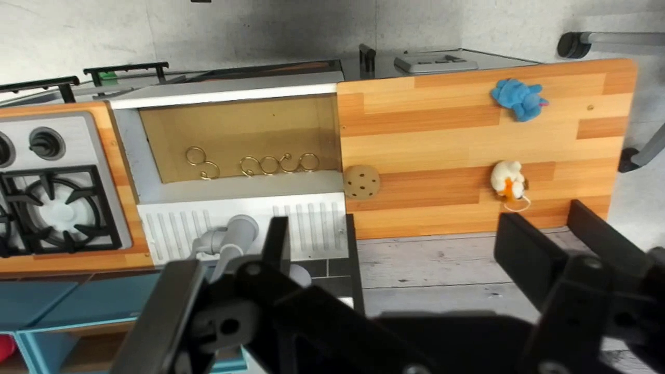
* **camera-nearest of pixel [484, 195] and pixel [131, 343]:** pixel [131, 343]
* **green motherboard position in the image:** can't see any green motherboard
* **the tap depth estimate (cm):** 56.7
* **pixel [520, 130] distance from lens (cm):** 52.8
